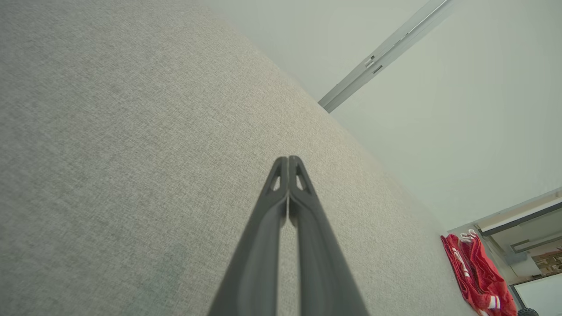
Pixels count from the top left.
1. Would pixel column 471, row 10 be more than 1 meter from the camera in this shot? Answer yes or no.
No
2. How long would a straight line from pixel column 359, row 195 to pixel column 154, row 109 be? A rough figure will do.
0.30 meters
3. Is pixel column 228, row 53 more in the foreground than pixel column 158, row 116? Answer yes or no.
No
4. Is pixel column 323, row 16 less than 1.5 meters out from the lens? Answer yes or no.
Yes
